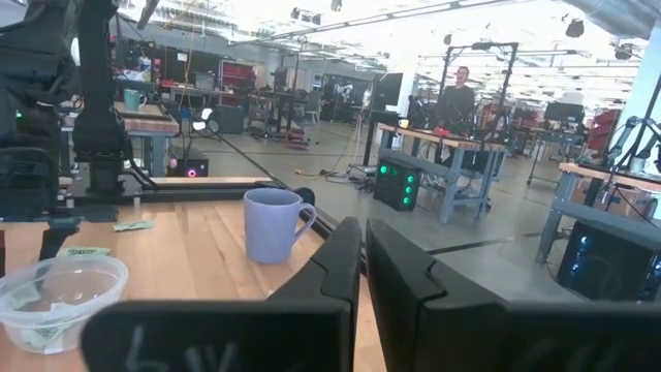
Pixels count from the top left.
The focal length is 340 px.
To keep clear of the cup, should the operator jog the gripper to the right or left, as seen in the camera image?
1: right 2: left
1
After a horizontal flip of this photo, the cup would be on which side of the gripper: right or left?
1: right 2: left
1
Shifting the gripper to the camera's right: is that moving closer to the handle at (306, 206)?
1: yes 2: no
2
